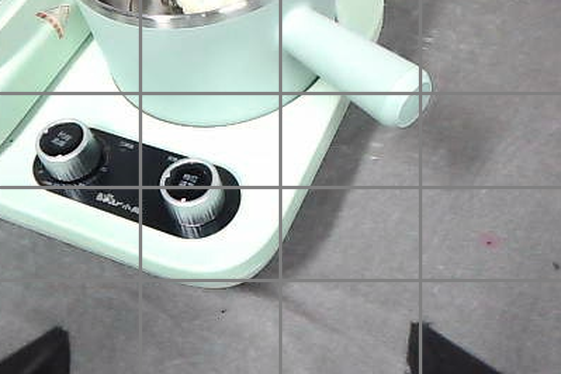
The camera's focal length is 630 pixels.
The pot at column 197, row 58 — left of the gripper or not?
Yes.
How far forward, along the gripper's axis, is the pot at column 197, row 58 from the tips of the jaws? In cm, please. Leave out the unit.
23.5
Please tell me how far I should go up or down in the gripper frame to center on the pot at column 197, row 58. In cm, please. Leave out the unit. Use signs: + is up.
+1.8
